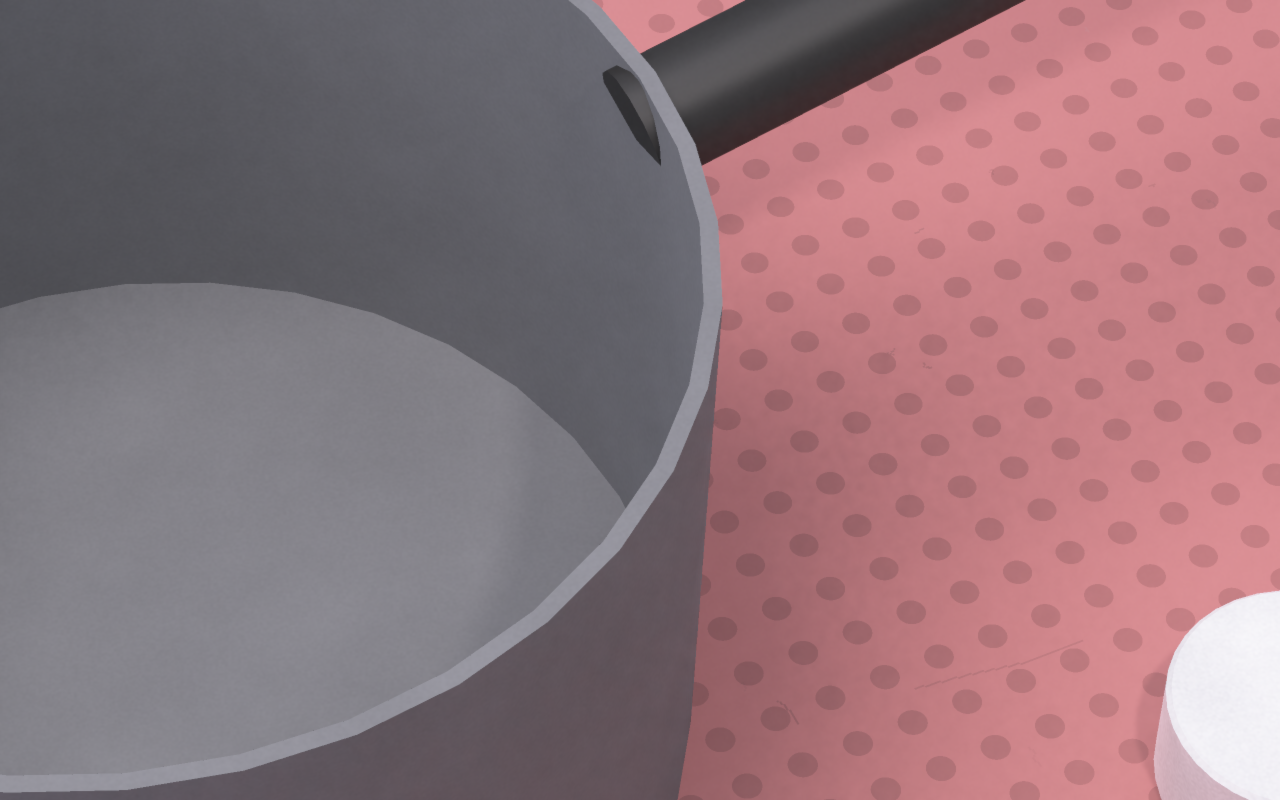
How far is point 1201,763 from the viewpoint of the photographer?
2.531ft

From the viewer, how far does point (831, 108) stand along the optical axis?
899mm

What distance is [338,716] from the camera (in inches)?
31.46

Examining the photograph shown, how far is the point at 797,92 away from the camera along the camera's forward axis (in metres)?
0.75

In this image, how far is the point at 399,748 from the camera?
671mm

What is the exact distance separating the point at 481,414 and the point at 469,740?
169 mm

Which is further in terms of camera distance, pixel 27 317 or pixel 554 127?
pixel 27 317

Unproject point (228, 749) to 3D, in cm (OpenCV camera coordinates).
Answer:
(-7.3, 6.2, 79.4)

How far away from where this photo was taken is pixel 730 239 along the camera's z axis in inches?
34.52

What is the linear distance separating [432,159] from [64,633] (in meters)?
0.11

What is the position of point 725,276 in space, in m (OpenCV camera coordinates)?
(0.017, -0.024, 0.871)

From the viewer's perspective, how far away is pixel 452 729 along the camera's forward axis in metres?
0.68

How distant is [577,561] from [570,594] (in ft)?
0.47

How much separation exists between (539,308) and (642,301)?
4.7cm

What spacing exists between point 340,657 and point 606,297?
81mm

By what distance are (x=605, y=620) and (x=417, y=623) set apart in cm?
12.3

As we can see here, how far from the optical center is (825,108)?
89.9 centimetres

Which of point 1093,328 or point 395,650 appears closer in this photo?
point 395,650

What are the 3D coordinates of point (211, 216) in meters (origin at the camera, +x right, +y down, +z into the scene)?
(-0.081, -0.035, 0.849)

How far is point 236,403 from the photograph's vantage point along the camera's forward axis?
0.84m

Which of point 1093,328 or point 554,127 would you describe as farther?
point 1093,328
